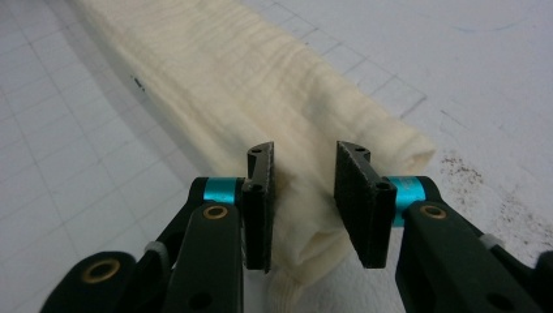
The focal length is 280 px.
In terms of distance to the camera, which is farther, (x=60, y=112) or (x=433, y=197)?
(x=60, y=112)

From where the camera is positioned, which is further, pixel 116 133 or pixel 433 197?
pixel 116 133

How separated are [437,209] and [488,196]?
0.069m

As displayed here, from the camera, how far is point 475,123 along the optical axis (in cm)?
13.5

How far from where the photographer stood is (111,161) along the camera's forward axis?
131 millimetres

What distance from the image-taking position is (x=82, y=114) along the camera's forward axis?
147mm

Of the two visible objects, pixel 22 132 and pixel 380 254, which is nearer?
pixel 380 254

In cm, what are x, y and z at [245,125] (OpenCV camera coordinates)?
(-1.2, -1.2, 10.9)

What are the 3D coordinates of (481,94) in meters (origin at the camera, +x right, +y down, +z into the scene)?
(0.105, -0.031, 0.144)

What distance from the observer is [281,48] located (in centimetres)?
14.2

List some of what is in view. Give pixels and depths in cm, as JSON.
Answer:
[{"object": "cloth", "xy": [222, 72], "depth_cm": 13.4}]

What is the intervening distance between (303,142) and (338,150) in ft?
0.059

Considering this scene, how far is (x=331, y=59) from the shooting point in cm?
16.1

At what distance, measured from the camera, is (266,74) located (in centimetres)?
13.2

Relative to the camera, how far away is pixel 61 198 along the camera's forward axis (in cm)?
12.2

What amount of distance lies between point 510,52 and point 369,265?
163mm

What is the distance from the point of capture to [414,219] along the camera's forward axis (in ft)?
0.210

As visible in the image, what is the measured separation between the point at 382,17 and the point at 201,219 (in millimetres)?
177
